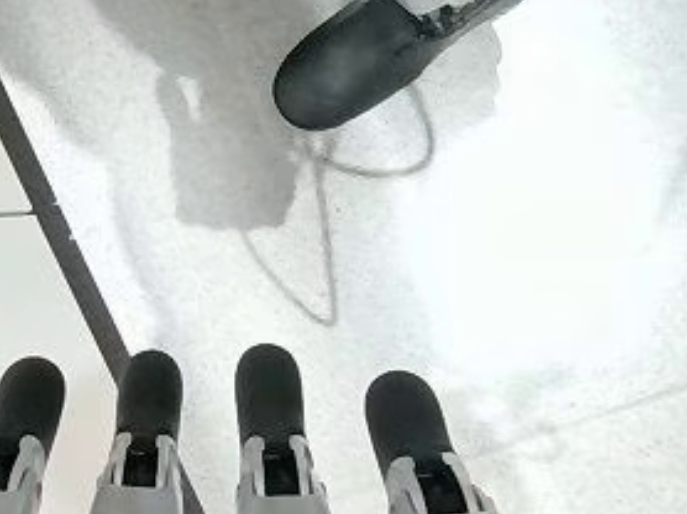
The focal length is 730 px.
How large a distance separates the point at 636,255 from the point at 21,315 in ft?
1.389

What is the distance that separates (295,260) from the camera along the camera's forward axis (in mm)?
606

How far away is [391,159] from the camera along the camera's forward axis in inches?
23.42

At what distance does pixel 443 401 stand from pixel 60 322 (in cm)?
30.3

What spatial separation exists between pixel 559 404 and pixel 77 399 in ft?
1.169

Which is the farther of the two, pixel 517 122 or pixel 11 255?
pixel 517 122

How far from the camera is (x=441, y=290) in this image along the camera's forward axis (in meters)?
0.597

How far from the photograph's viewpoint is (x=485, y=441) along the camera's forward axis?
23.57 inches

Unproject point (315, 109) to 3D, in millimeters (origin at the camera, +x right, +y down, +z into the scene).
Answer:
(-23, -103, 558)

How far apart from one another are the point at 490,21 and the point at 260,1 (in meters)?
0.164

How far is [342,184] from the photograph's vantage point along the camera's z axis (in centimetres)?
59.9

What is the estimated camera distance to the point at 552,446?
0.594m

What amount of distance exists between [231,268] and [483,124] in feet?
0.687

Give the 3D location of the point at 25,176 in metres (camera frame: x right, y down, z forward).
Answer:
(-0.240, -0.066, 0.541)

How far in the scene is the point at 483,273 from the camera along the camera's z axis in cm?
59.2

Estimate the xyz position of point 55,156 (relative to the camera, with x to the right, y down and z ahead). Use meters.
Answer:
(-0.243, -0.090, 0.614)

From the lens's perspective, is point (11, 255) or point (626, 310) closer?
point (11, 255)

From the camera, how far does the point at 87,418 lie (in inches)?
18.22

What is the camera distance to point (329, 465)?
61.2cm

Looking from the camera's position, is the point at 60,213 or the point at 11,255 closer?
the point at 11,255

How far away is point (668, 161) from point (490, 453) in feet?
0.763
